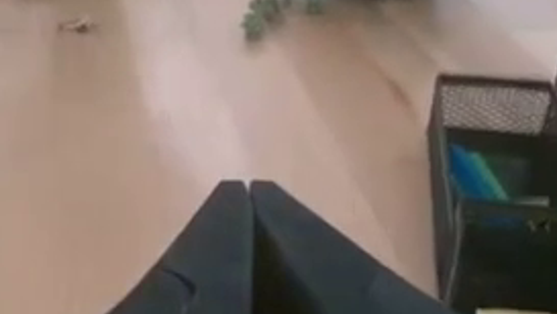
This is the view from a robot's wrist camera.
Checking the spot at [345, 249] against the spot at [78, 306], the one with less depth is the spot at [345, 249].
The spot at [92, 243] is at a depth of 0.29 m.
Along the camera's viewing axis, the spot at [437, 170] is 0.31 m out.
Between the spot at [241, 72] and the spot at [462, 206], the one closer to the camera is the spot at [462, 206].
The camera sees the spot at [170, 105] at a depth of 0.38 m.
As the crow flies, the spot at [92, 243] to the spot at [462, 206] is 0.16 m.
